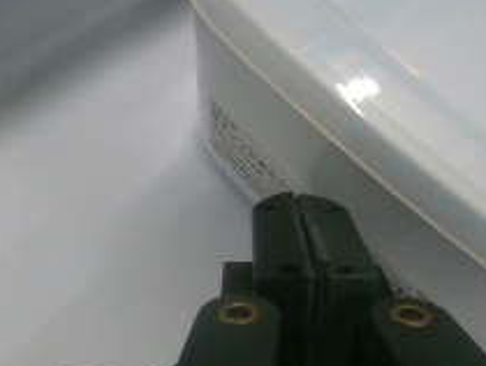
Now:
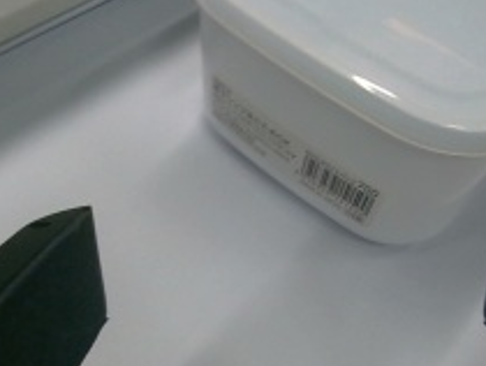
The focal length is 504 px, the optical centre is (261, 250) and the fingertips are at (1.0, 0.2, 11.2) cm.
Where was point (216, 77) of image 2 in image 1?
[215, 103]
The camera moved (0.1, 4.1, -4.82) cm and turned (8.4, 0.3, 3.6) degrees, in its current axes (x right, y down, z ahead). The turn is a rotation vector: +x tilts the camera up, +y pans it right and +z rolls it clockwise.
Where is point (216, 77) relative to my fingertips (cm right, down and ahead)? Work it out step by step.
Match in image 1: (215, 103)
Lens distortion: small
With the camera's turn undone = (215, 103) rotated by (-8.4, -0.3, -3.6) degrees = (207, 183)
Disparity in y = 183 - 77 = 106 px
Pixels from centre = 183 - 250 = -67 px
Depth = (focal length * move down - pixels from centre * move ahead) / disparity = (504 * 4.1 - (-67) * (-4.82)) / 106 = (2066.4 - 322.94) / 106 = 1743.46 / 106 = 16.4 cm
Right of the camera = (x - centre x) * depth / focal length = (216 - 261) * 16.4 / 504 = -1.5 cm
Down from the camera = (y - centre y) * depth / focal length = (77 - 250) * 16.4 / 504 = -5.6 cm
From the fingertips = (right, down, depth) - fingertips = (-1.5, -5.6, 16.4) - (1.0, 0.2, 11.2) = (-2.5, -5.8, 5.2) cm
Would the fingertips close on that exact spot? no
